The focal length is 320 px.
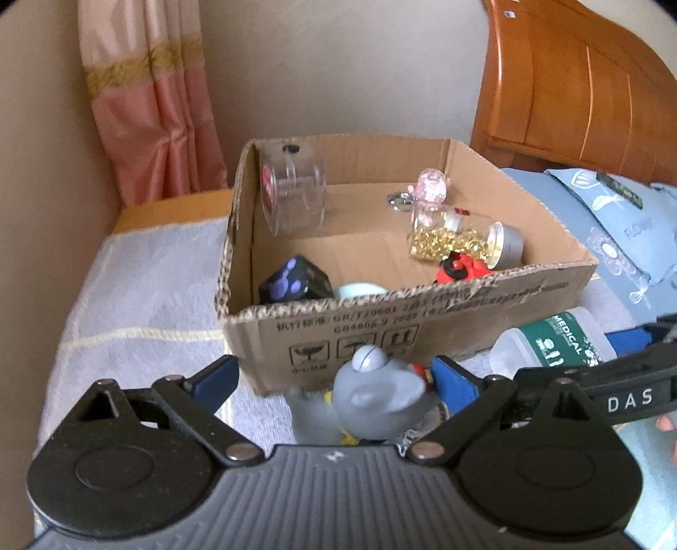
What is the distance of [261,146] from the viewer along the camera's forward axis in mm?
302

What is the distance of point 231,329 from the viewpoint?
12.9 centimetres

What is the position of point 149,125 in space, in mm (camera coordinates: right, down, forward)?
(-332, -285, 441)

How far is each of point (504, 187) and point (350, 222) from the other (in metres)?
0.16

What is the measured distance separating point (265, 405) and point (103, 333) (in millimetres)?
148

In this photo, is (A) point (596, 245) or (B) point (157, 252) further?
(A) point (596, 245)

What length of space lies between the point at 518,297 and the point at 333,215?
7.54 inches

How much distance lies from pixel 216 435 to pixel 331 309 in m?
0.08

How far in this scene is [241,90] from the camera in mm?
695

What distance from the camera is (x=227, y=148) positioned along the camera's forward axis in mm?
803

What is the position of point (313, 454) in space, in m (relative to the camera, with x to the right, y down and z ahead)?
(-0.004, 0.034, 0.057)

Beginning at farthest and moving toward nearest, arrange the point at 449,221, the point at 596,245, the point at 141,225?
the point at 596,245
the point at 141,225
the point at 449,221

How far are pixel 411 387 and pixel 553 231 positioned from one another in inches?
7.49

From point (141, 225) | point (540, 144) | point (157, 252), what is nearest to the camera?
point (157, 252)

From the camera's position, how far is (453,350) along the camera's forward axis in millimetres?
187

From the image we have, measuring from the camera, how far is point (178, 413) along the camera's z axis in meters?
0.07

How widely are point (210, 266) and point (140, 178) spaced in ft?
1.39

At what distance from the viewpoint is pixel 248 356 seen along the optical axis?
14.5 cm

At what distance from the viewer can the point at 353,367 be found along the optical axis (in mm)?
137

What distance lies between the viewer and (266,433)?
16.5 cm

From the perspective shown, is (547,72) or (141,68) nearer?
(141,68)

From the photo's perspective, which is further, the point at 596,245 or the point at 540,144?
the point at 540,144

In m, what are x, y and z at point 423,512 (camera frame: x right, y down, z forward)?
(0.014, 0.037, 0.040)
